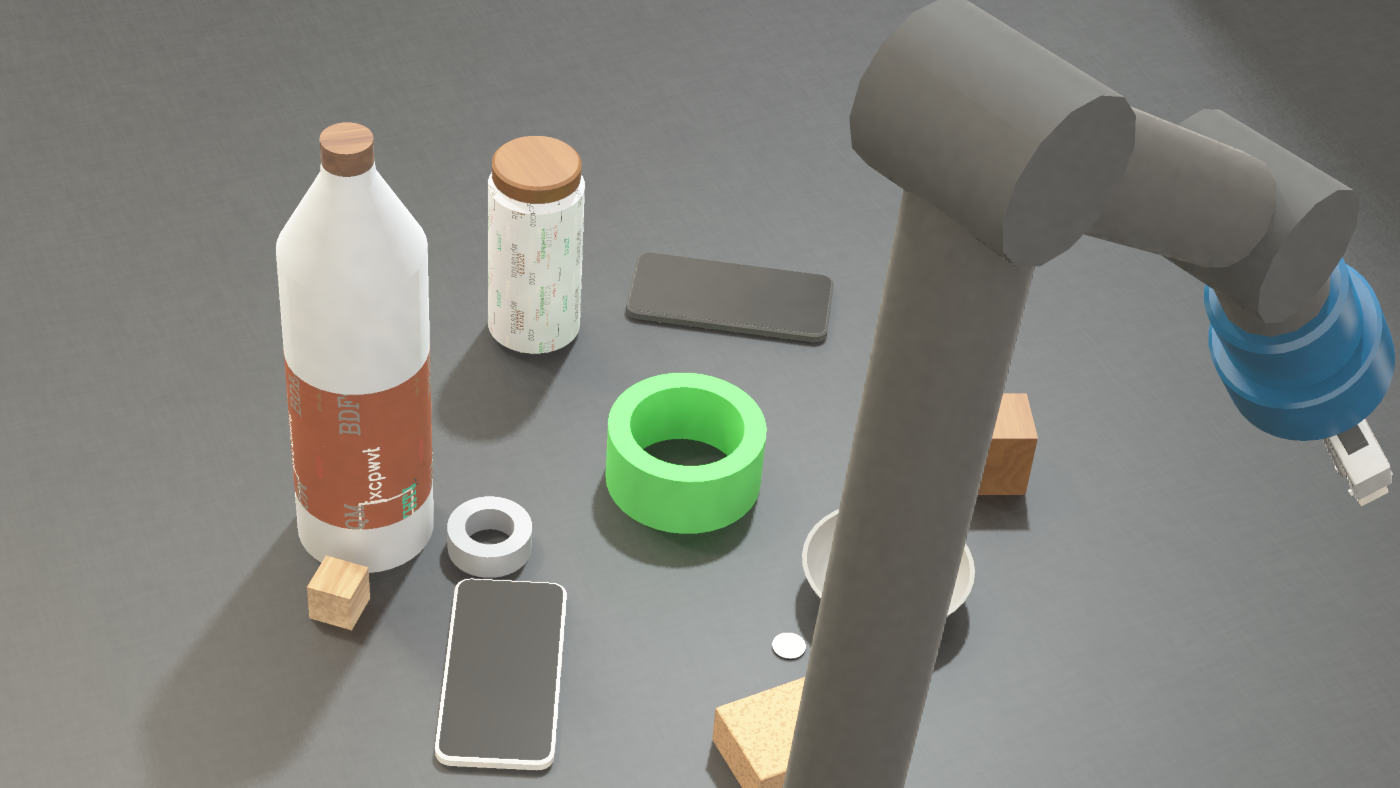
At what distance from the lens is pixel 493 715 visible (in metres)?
1.411

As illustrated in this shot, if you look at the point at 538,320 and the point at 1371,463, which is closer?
the point at 1371,463

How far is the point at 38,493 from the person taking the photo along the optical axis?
5.035 ft

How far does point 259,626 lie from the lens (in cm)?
146.2

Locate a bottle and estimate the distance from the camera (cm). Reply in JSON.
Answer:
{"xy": [357, 361], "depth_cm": 137.8}

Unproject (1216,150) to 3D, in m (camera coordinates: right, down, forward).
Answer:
(0.205, -0.096, 0.930)

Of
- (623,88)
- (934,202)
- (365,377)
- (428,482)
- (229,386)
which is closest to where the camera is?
(934,202)

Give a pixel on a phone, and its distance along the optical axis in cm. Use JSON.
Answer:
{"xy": [502, 675], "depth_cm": 143.4}

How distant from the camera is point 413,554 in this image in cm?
151.1

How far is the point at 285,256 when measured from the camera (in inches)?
53.38

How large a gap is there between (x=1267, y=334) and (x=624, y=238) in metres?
0.777

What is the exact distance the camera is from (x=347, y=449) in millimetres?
1426

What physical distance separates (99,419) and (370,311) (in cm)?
32.5

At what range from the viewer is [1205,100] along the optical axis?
6.389 ft

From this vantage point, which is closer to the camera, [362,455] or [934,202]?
[934,202]

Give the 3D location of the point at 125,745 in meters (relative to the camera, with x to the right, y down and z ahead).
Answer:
(-0.339, 0.208, 1.388)

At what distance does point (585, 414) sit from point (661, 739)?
28.9 centimetres

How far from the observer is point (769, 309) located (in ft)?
5.589

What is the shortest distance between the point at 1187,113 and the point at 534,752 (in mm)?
858
